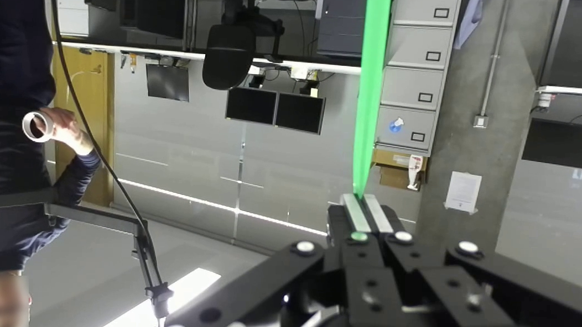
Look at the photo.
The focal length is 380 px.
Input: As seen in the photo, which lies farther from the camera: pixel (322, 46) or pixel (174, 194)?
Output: pixel (174, 194)
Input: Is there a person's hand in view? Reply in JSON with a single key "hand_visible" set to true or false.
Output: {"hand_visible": true}
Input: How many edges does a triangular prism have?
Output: Nine edges
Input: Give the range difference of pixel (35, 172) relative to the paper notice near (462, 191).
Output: -1.59 metres
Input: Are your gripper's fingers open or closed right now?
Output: Closed
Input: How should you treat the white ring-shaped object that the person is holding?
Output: Wait for them to release it
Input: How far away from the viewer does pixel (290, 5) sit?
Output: 3.51 metres
